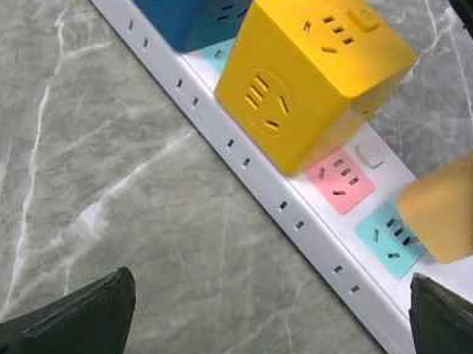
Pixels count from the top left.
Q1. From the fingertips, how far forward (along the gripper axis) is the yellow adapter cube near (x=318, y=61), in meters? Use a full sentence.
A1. Measured along the approach axis, the fingertips are short of the yellow adapter cube near (x=318, y=61) by 0.089 m.

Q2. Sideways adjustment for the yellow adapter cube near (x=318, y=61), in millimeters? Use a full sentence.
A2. The lateral shift required before the jaws line up with the yellow adapter cube near (x=318, y=61) is 16 mm to the right.

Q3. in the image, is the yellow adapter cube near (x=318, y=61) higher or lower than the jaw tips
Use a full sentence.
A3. In the image, the yellow adapter cube near (x=318, y=61) appears higher than the jaw tips.

